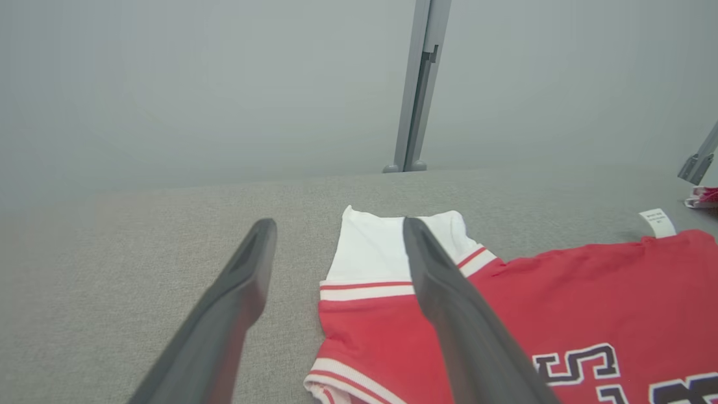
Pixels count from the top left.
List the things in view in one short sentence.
In view are a red and white garment, a white tag, metal posts, a grey surface, a pale wall or panel, a bit of red and white material at the right edge, and two gripper fingers.
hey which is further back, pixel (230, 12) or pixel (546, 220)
pixel (230, 12)
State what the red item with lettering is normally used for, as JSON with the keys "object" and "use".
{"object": "red garment with lettering", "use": "being worn as clothing"}
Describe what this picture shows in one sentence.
A red and white garment with lettering lies on a grey surface in front of a pale wall or panel, with two dark gripper fingers in the foreground.
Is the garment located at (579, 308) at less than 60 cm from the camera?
yes
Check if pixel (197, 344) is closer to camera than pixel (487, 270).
yes
